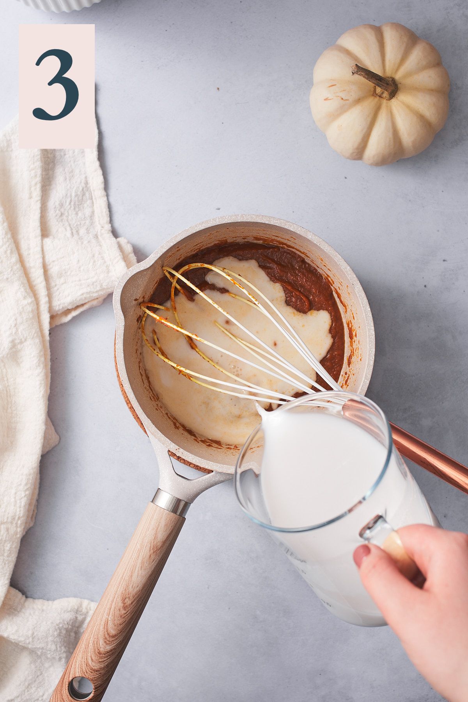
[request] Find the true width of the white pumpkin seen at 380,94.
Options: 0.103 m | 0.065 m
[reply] 0.103 m
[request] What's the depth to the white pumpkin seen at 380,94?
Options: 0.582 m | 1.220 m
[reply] 0.582 m
